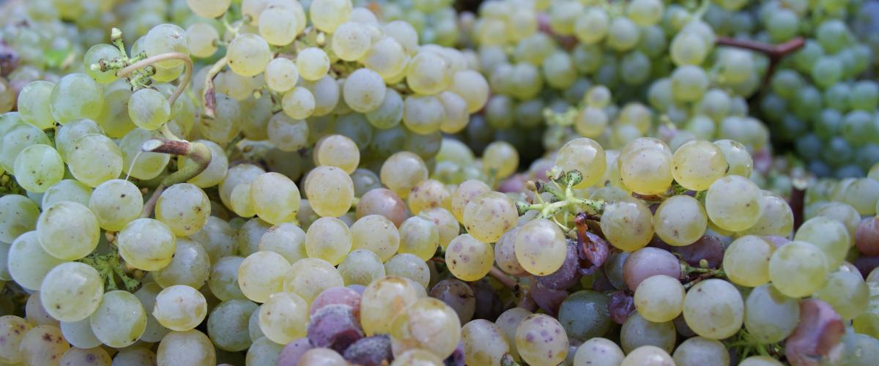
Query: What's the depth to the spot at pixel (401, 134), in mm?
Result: About 293 millimetres from the camera.
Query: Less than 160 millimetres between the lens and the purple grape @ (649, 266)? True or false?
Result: False
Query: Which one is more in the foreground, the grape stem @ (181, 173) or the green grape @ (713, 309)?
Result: The nearer one is the green grape.
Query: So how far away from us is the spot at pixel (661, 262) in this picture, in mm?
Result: Estimated at 229 millimetres.
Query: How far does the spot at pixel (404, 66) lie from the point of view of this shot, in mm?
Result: 287 millimetres, roughly.
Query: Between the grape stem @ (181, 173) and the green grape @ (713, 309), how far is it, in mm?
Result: Close to 134 millimetres.
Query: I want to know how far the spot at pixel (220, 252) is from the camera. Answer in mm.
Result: About 253 millimetres.
